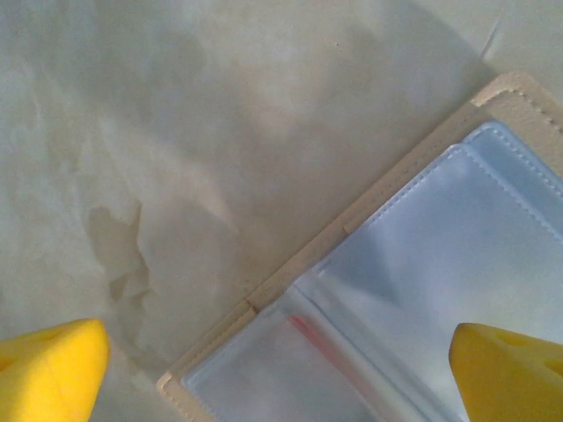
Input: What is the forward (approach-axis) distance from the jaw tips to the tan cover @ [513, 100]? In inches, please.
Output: About 0.8 inches, forward only.
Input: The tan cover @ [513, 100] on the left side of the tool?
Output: nope
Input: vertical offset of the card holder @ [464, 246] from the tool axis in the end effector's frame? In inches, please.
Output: The gripper should go 0.9 inches up.
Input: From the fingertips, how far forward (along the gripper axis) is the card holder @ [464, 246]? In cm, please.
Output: Estimated 1.2 centimetres.
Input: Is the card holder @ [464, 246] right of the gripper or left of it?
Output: From what I can see, right.
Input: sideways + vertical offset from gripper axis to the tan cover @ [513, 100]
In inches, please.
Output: Move the gripper 2.3 inches right and 2.4 inches up.
